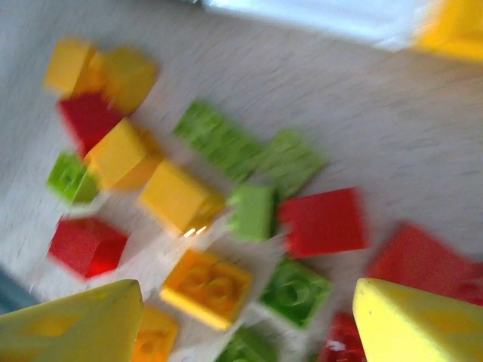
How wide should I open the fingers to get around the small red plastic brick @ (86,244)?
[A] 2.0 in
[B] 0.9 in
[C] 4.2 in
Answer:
[A] 2.0 in
